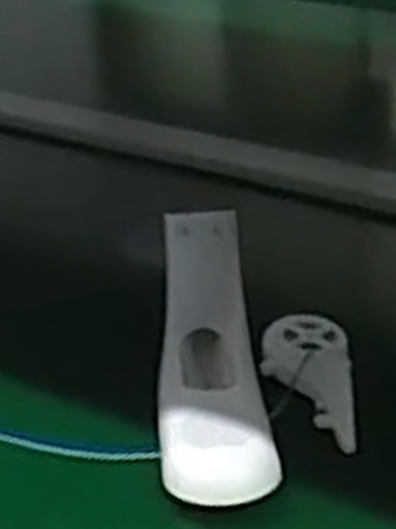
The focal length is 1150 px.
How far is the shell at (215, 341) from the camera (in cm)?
56.8
